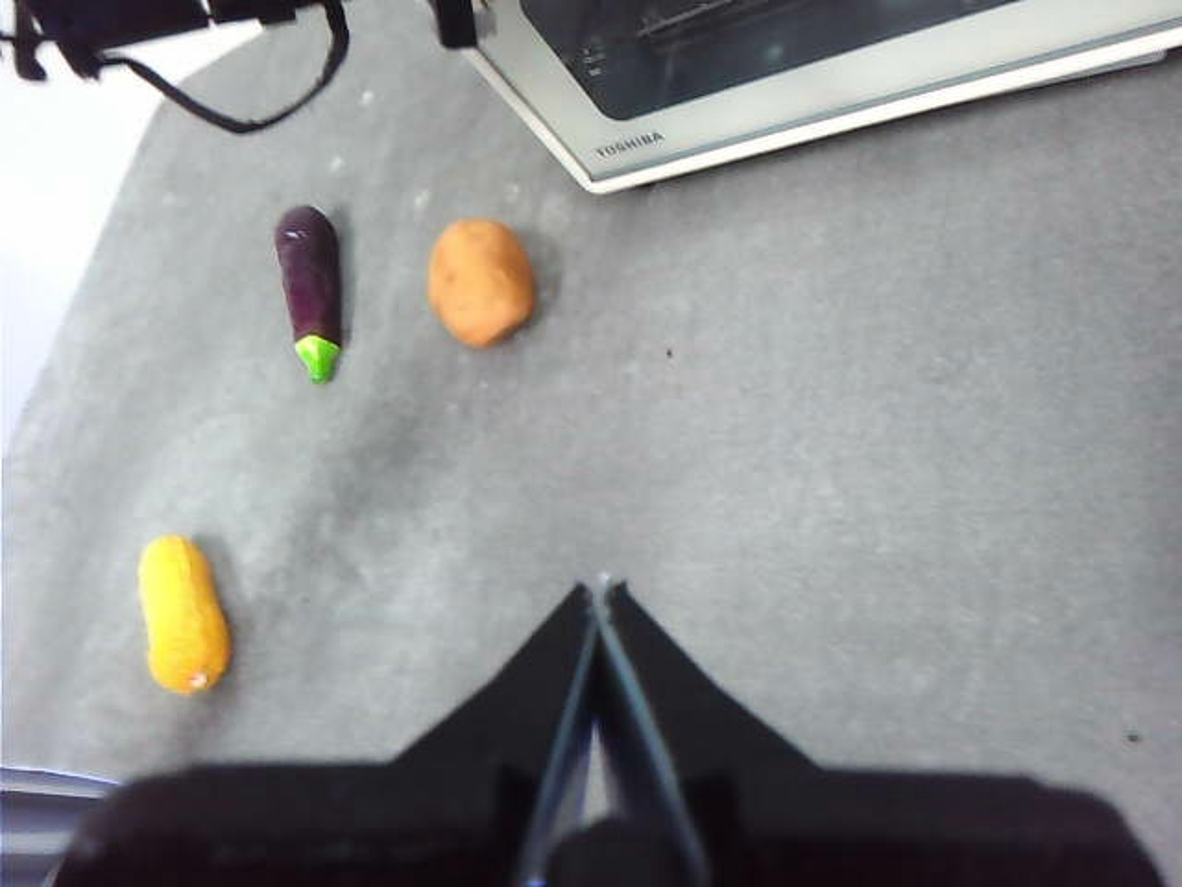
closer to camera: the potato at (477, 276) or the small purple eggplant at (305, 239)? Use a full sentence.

Looking at the potato at (477, 276) and the small purple eggplant at (305, 239), the camera sits closer to the potato.

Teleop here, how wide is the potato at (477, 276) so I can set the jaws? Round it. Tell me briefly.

The true width of the potato at (477, 276) is 6 cm.

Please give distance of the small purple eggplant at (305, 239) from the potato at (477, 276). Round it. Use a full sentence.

From the small purple eggplant at (305, 239) to the potato at (477, 276) it is 22 cm.

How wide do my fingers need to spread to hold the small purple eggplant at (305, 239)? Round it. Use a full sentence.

The breadth of the small purple eggplant at (305, 239) is about 4 cm.

